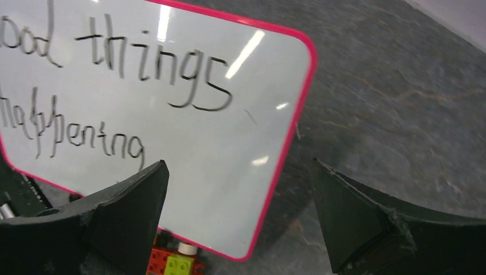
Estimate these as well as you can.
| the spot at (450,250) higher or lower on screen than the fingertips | lower |
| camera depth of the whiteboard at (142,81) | 26.5 cm |
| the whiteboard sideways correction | left 10.5 cm |
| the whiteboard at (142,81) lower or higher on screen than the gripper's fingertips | higher |
